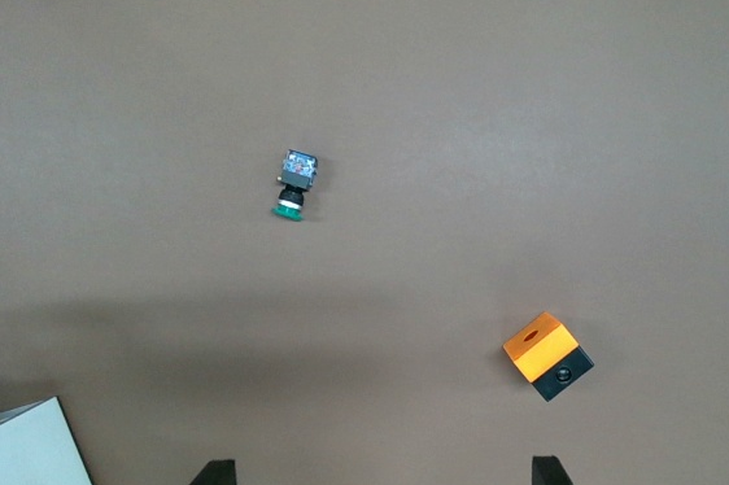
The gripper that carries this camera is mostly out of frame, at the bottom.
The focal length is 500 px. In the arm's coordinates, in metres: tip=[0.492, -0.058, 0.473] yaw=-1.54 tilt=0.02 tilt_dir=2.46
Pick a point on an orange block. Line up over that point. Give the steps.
Orange block: at (542, 343)
Spot straight below the gripper: (411, 281)
Offset right in the picture ~ 0.151 m
Offset up in the picture ~ -0.064 m
Picture right, in the arm's axes = (cos(yaw), sin(yaw)) = (cos(-1.54), sin(-1.54)) = (0.031, -1.000)
Picture up, in the arm's axes = (-sin(yaw), cos(yaw)) = (1.000, 0.031)
Move = offset right * picture right + offset up * picture up = 0.151 * (0.031, -1.000) + (-0.064) * (1.000, 0.031) = (-0.059, -0.153) m
Goal = tip + move = (0.492, -0.058) + (-0.059, -0.153) = (0.433, -0.211) m
Length of the move = sqrt((-0.059)**2 + (-0.153)**2) = 0.164 m
Lined up before moving (within 0.02 m)? 0.164 >= 0.02, so no
